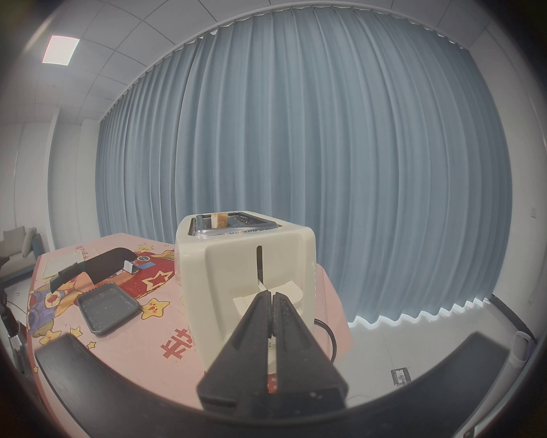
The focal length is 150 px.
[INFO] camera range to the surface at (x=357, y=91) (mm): 644
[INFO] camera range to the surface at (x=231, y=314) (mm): 93
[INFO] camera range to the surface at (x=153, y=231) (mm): 1329
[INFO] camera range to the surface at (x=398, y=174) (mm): 668
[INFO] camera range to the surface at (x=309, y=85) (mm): 724
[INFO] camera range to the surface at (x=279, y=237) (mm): 113
